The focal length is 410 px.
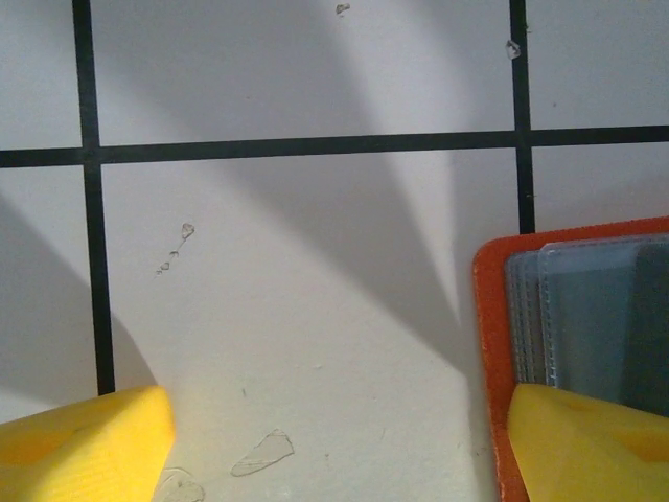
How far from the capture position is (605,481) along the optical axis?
6.2 cm

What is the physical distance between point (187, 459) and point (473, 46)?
117mm

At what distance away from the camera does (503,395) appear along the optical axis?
0.097 meters

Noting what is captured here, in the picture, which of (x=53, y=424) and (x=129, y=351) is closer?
(x=53, y=424)

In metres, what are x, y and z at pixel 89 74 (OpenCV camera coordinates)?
(-0.054, -0.040, 0.092)

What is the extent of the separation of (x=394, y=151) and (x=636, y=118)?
0.196 feet

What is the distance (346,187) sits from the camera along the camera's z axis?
0.095m

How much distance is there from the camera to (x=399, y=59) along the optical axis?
9.5cm

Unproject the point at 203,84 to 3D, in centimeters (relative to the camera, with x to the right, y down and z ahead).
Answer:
(-2.9, -3.8, 9.3)

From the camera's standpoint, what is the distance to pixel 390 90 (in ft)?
0.313

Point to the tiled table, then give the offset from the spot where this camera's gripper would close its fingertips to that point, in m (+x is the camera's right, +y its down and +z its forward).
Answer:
(293, 314), offset (-0.010, -0.020, 0.002)

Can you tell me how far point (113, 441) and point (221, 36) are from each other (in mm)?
86

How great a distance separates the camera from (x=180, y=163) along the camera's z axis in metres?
0.093

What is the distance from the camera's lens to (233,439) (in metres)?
0.095

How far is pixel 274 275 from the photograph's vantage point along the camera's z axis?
95mm

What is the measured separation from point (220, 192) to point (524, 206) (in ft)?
0.234

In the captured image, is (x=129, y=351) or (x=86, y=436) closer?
(x=86, y=436)
